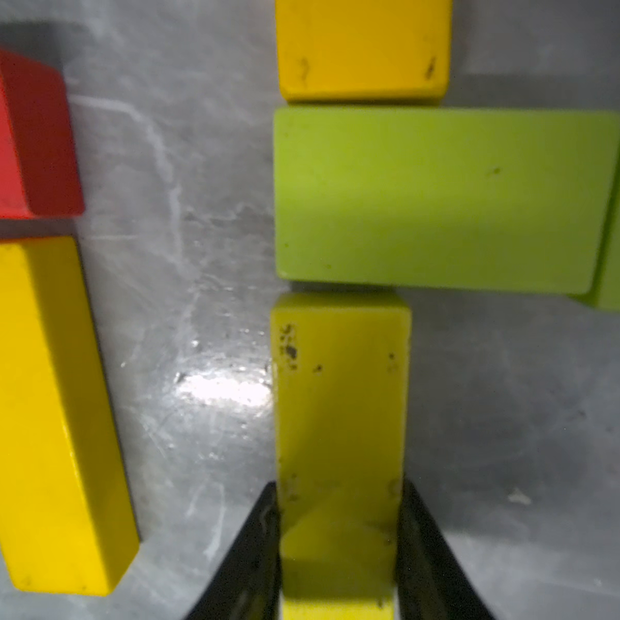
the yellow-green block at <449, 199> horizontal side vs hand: right
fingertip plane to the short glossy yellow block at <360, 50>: 7 mm
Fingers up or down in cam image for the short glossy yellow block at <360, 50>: up
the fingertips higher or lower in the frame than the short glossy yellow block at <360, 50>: lower
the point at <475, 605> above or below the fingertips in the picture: below
